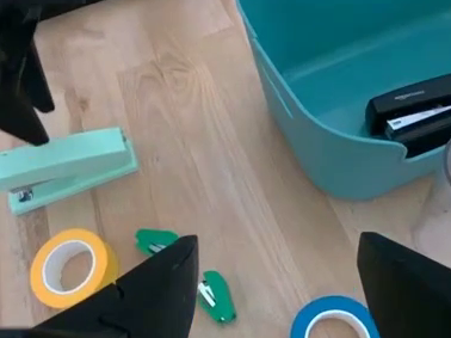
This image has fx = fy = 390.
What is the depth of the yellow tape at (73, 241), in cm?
28.2
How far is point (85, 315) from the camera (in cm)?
6.2
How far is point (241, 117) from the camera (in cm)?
37.5
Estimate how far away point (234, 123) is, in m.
0.373
